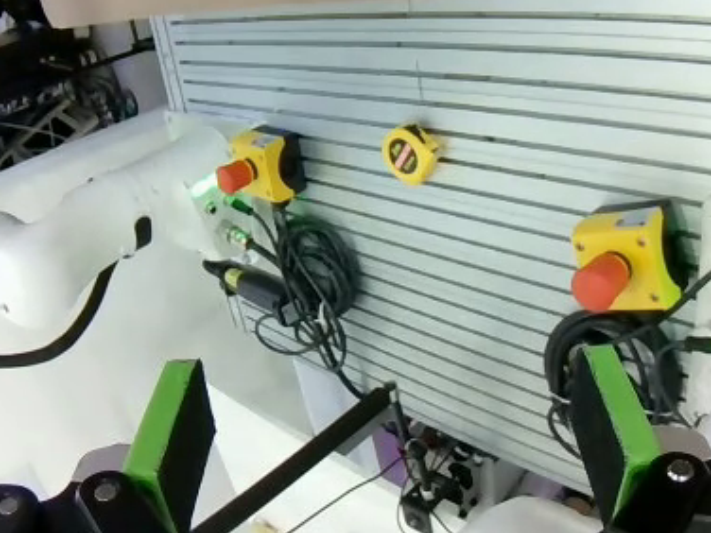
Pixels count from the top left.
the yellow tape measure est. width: 0.060 m
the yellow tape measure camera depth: 0.712 m
